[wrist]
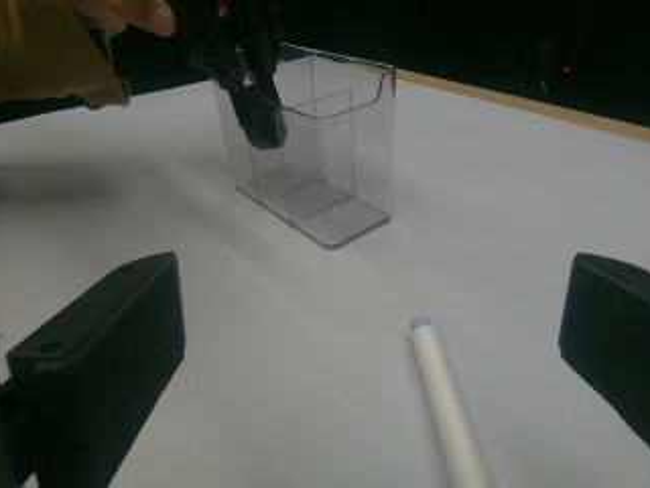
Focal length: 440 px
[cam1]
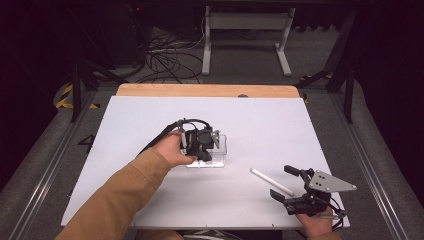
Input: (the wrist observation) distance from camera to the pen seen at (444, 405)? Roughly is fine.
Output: ~17 centimeters
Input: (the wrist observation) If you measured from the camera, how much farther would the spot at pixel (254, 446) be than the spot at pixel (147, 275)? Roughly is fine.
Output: ~9 centimeters
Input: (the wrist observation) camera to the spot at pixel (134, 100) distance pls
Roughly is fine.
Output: ~59 centimeters
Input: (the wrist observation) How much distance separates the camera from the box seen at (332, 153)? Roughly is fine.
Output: ~25 centimeters
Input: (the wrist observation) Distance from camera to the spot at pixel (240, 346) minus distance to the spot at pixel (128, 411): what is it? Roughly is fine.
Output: ~15 centimeters
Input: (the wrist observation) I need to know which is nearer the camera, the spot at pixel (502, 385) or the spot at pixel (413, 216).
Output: the spot at pixel (502, 385)
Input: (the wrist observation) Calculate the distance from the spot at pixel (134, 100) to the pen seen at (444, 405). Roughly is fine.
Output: ~58 centimeters
